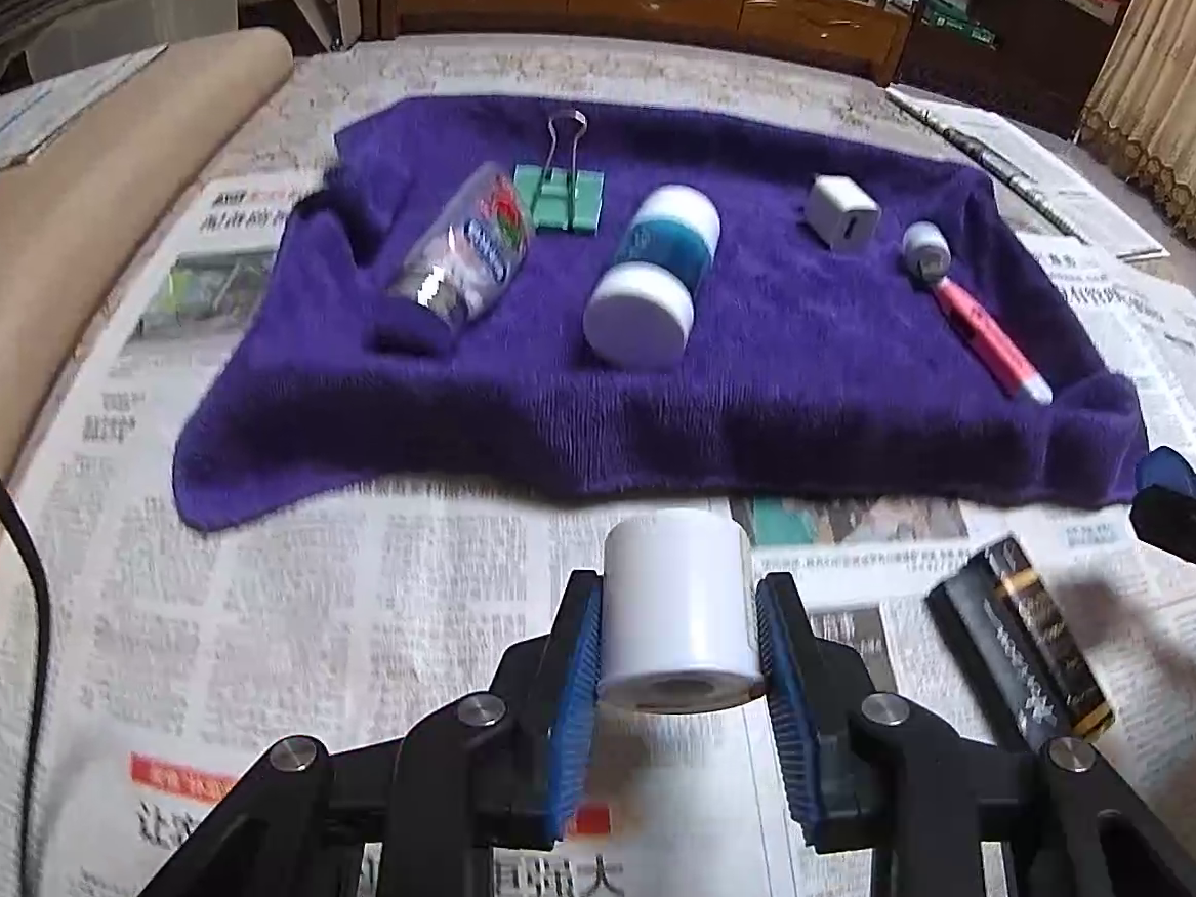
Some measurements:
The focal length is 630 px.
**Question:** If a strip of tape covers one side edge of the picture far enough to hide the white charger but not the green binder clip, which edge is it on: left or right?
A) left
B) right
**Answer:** B) right

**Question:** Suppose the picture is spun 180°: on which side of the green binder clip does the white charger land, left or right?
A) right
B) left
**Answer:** B) left

